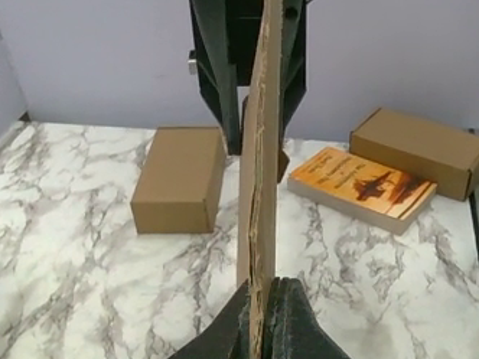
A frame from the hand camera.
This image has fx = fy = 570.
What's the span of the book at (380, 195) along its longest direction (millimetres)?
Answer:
around 177 mm
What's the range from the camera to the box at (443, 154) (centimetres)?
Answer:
around 76.6 cm
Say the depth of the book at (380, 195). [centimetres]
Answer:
around 74.7 cm
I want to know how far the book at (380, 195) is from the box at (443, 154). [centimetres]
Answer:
around 10.7 cm
